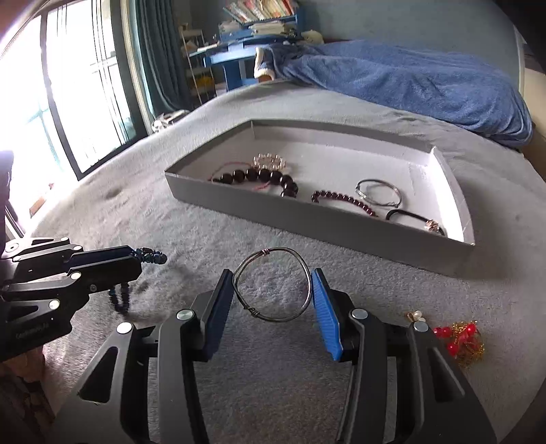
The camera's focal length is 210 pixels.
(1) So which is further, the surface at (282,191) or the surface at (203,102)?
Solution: surface at (203,102)
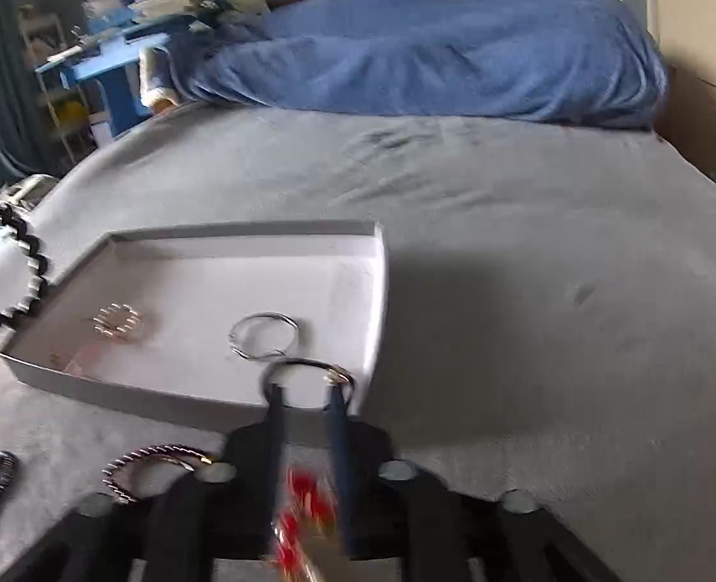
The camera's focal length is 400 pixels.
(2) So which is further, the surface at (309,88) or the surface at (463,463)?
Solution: surface at (309,88)
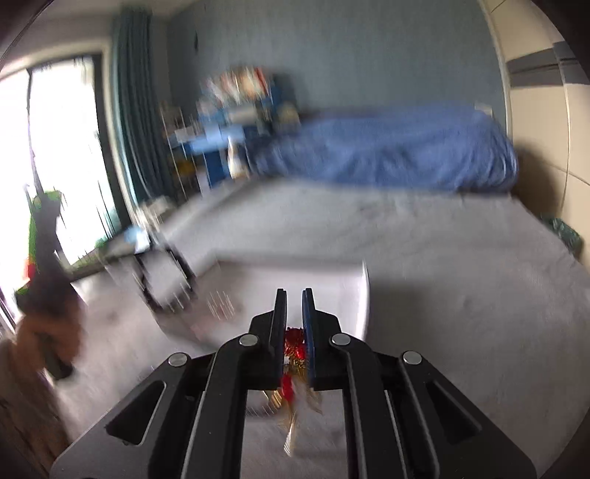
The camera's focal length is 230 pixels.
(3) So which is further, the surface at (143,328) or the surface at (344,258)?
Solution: surface at (344,258)
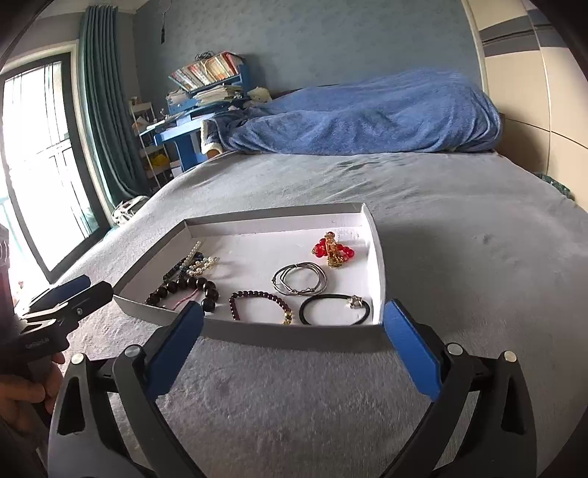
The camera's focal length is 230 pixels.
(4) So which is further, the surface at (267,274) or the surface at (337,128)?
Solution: surface at (337,128)
